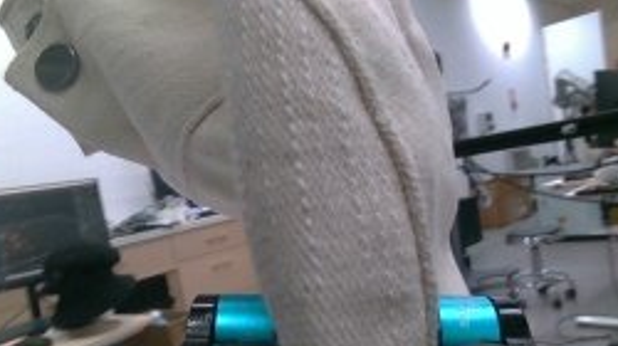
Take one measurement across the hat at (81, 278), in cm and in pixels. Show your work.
True size ≈ 21.9 cm
Edge pixels: (66, 248), (99, 314)
Apparent size = sqrt((99 - 66)^2 + (314 - 248)^2) = 74 px
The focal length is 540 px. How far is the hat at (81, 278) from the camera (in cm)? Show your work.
Depth = focal length * true size / apparent size = 540 * 21.9 / 74 = 159.8 cm
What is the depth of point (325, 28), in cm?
6.9
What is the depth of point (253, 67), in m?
0.068
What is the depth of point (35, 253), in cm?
179.6
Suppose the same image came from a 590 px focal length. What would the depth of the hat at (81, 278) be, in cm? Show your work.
Depth = focal length * true size / apparent size = 590 * 21.9 / 74 = 174.6 cm
